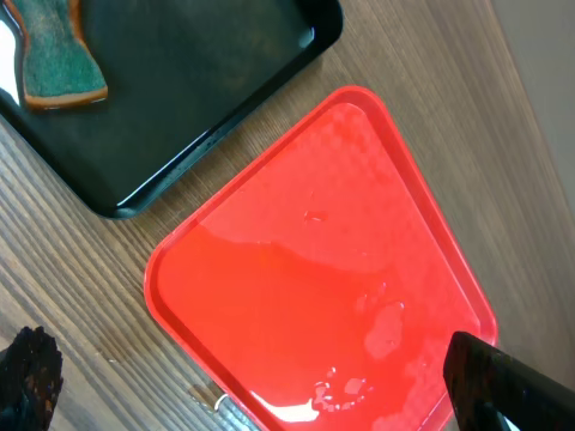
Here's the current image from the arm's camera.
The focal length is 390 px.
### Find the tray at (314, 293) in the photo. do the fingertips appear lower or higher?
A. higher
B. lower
B. lower

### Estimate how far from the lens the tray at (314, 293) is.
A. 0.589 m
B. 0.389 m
B. 0.389 m

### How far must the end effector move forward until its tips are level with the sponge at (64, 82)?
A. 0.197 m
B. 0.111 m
A. 0.197 m

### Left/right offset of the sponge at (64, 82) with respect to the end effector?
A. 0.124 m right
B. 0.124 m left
B. 0.124 m left

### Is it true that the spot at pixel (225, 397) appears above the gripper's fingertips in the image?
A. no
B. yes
A. no

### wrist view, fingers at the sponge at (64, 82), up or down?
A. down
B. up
B. up

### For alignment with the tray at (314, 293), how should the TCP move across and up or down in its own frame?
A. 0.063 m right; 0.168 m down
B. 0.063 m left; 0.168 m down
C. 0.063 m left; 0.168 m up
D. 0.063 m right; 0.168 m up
A. 0.063 m right; 0.168 m down

